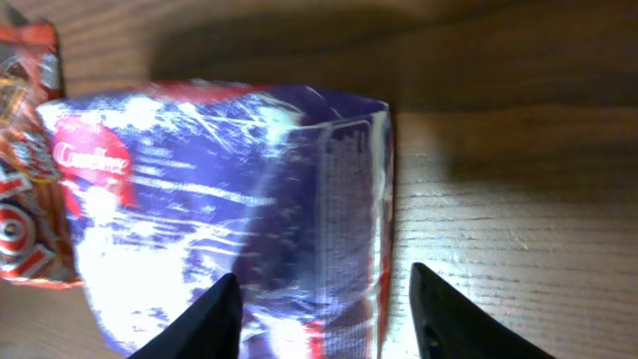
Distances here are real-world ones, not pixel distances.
distance between the point at x=542, y=265 and the point at x=546, y=71 ... 66 mm
distance between the point at x=363, y=267 and the point at x=27, y=31 ... 232 mm
distance between the point at x=110, y=64 and the point at x=516, y=46 ... 194 mm
more remote of the point at x=27, y=31 and the point at x=546, y=71 ... the point at x=27, y=31
greater camera distance (the point at x=493, y=244, the point at x=110, y=64) ... the point at x=110, y=64
the point at x=542, y=265 z-depth ... 113 mm
lens-to-point at x=516, y=46 distance ... 100 mm
the point at x=363, y=267 depth estimate ... 96 mm
